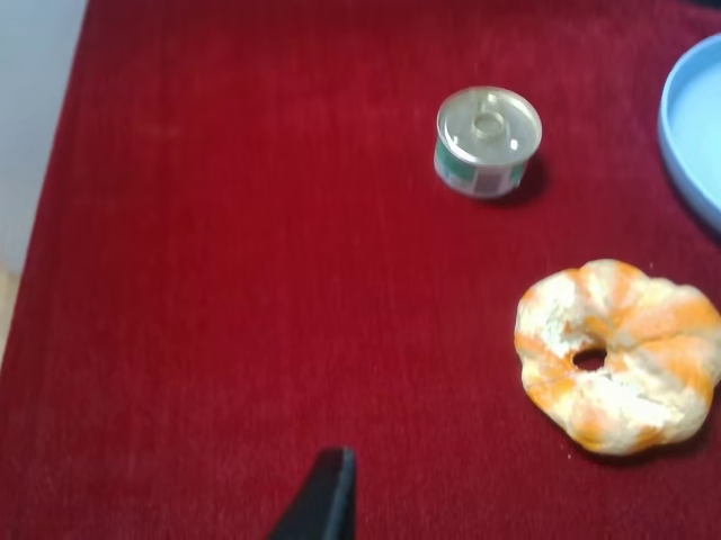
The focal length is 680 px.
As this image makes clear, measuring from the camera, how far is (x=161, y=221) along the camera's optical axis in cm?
42.1

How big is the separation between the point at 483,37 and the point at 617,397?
0.985 ft

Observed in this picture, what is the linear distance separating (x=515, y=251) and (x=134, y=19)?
1.092ft

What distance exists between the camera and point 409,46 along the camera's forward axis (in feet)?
1.680

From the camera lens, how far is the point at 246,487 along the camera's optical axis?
13.43 inches

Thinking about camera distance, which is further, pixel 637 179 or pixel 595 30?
pixel 595 30

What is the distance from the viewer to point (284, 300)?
0.395m

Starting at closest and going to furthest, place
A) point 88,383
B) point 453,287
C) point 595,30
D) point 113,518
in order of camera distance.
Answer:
point 113,518
point 88,383
point 453,287
point 595,30

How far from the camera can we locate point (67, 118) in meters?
0.461

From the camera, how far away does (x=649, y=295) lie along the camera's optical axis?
354mm

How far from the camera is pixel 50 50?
55.1 centimetres

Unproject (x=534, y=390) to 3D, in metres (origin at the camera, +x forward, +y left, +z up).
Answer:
(0.362, -0.088, -0.062)

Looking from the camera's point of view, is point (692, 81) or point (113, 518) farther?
point (692, 81)

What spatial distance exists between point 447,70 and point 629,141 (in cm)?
13.7

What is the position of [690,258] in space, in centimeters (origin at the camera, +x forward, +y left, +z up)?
(42.0, -19.6, 1.0)

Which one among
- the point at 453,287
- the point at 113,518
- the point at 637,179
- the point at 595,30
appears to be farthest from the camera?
the point at 595,30

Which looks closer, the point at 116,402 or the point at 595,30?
the point at 116,402

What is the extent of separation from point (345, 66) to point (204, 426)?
0.916ft

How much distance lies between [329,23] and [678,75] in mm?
253

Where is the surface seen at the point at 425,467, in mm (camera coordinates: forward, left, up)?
(349, -29, -98)

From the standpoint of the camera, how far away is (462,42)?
516 mm

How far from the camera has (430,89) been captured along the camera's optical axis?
1.604 ft

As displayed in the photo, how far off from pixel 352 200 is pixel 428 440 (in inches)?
6.31
